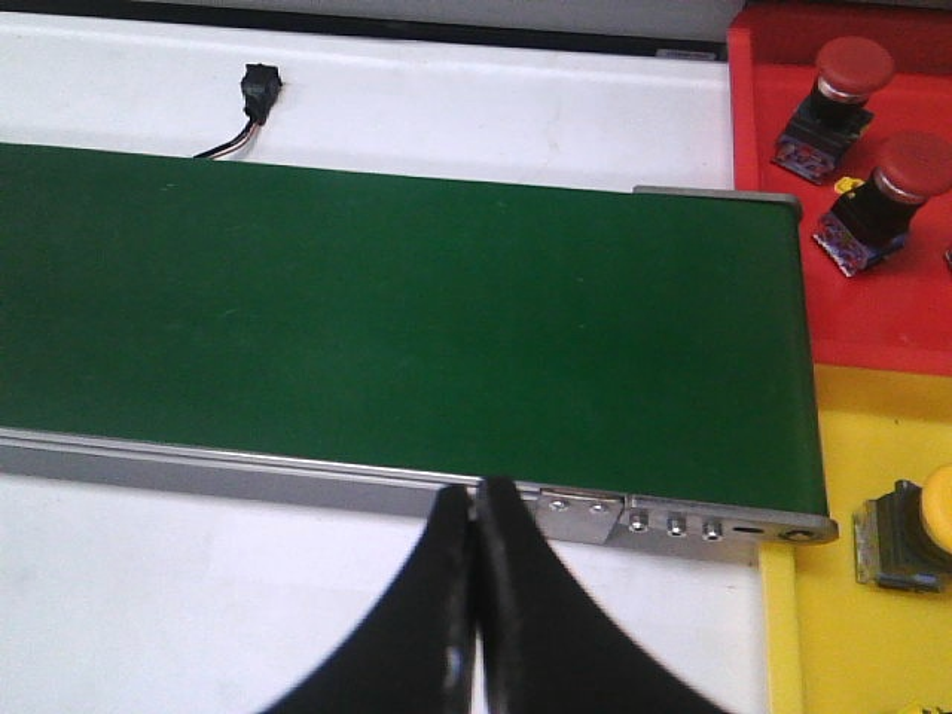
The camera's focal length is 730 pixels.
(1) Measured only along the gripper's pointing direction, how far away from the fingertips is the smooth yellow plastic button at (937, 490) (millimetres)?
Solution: about 142 mm
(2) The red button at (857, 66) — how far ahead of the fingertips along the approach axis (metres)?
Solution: about 0.306 m
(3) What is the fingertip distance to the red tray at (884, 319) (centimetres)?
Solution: about 35.5 cm
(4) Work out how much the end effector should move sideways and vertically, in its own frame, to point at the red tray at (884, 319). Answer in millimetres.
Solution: 215 mm right and 57 mm down
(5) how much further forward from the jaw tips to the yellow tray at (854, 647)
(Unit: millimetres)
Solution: about 156 mm
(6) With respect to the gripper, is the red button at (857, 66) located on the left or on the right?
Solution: right
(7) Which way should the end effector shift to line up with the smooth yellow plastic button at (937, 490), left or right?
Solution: right
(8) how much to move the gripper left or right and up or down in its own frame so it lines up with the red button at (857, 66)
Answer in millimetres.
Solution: 192 mm right and 69 mm up
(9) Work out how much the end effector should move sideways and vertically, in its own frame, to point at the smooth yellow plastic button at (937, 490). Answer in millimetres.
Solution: 170 mm right and 78 mm down
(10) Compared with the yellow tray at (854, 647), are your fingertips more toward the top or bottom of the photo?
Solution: top
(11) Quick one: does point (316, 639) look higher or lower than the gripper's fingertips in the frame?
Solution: lower
